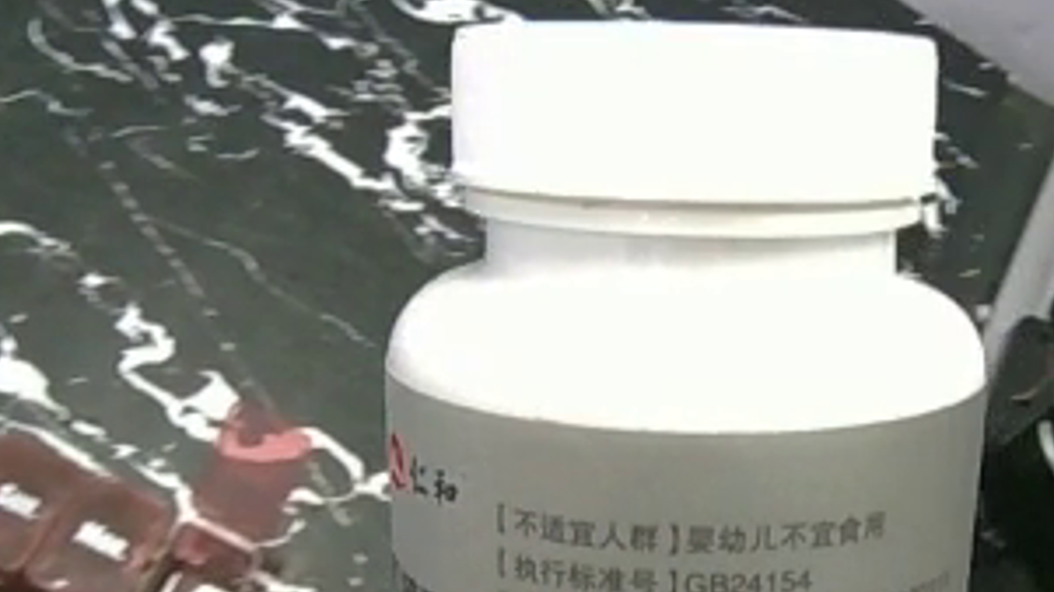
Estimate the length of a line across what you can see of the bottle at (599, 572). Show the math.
Actual span: about 4.7 cm
Edge pixels: (393, 572), (968, 572)
Span in the image = 968 - 393 = 575 px
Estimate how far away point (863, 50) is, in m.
0.10
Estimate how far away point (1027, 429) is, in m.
0.53
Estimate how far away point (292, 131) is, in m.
0.52
